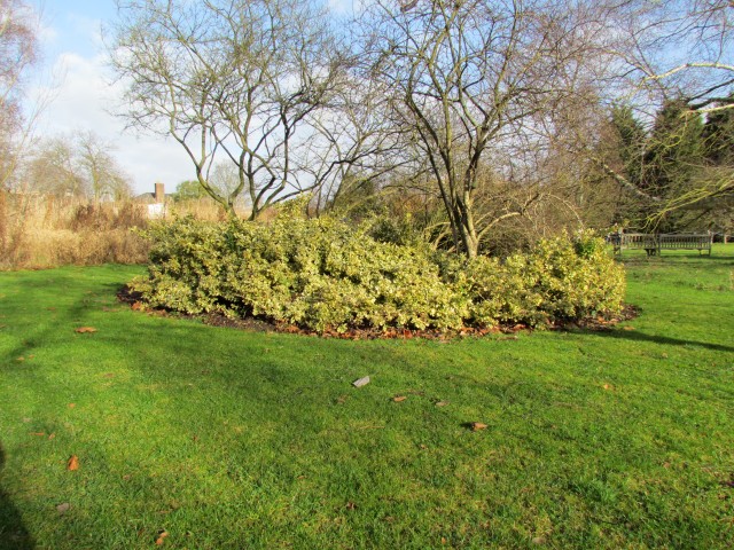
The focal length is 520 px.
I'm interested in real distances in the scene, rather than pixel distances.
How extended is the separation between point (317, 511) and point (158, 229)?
327 inches

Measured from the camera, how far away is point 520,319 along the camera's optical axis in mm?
7824

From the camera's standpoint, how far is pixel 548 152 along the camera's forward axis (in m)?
9.02

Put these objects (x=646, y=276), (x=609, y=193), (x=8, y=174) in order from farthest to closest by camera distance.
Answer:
(x=8, y=174) → (x=646, y=276) → (x=609, y=193)

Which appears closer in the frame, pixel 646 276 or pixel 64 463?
pixel 64 463

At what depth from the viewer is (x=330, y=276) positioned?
7.90m

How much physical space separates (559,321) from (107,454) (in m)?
6.62

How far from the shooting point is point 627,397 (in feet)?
14.7

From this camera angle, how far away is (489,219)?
11797mm

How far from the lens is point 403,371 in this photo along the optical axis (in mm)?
5238

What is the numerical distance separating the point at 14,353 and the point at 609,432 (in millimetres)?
6127

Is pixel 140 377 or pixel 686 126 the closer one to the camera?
pixel 140 377

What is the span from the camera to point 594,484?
299cm

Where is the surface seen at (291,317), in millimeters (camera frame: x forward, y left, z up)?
(7488, 1092, -625)

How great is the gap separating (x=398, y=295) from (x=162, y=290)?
4297mm

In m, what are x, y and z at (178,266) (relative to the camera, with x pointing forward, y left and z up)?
(9.09, 3.33, 0.15)

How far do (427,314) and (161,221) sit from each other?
6.18 meters

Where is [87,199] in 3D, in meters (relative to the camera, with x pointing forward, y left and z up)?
(21.67, 11.75, 3.16)

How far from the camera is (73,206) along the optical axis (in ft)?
66.9

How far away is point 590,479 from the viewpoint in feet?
10.0

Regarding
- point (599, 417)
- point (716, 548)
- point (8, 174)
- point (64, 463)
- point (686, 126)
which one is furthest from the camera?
point (8, 174)

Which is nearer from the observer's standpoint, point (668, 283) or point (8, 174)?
point (668, 283)

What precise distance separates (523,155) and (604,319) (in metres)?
3.22
